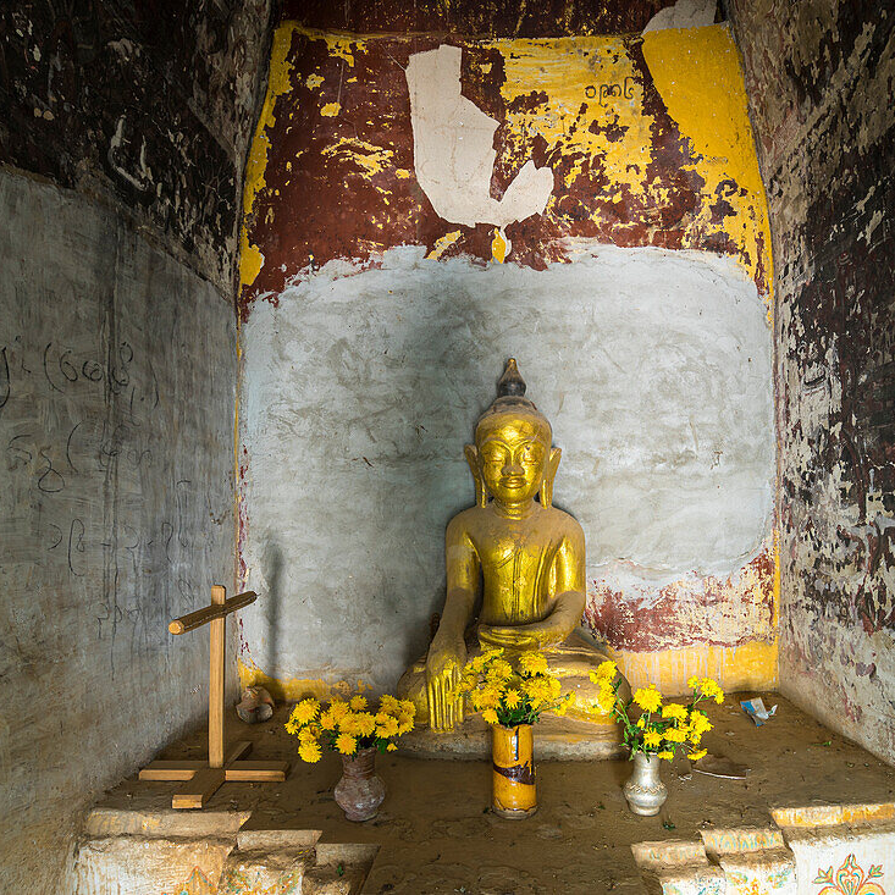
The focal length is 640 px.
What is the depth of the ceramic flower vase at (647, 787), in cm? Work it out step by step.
Edge pixels: (644, 752), (644, 816)
Physical size ≈ 27.1 cm
Size in the image = 816 - 752 = 64 px
Depth = focal length * physical size / size in the image = 640 * 27.1 / 64 = 271.0 cm
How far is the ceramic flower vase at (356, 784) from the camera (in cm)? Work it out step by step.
Edge pixels: (360, 749), (360, 822)
Physical size ≈ 30.1 cm
Size in the image = 822 - 749 = 73 px
Depth = focal length * physical size / size in the image = 640 * 30.1 / 73 = 263.9 cm
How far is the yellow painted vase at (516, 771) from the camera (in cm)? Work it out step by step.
Edge pixels: (514, 726), (515, 819)
Physical size ≈ 39.0 cm
Size in the image = sqrt((515 - 514)^2 + (819 - 726)^2) = 93 px
Depth = focal length * physical size / size in the image = 640 * 39.0 / 93 = 268.4 cm
